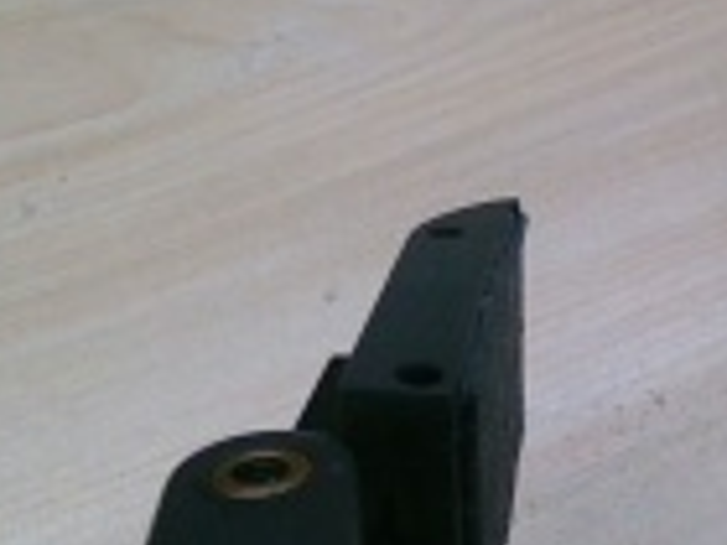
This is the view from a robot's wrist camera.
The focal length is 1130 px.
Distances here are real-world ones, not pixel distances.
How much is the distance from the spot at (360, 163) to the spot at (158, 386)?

2.2 inches.

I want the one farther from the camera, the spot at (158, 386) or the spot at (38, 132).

The spot at (38, 132).

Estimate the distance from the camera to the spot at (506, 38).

9.2 inches.

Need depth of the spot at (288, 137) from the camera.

8.5 inches.

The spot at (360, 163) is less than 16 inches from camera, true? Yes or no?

Yes.

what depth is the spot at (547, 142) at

8.5 inches.

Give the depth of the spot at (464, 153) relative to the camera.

8.4 inches.

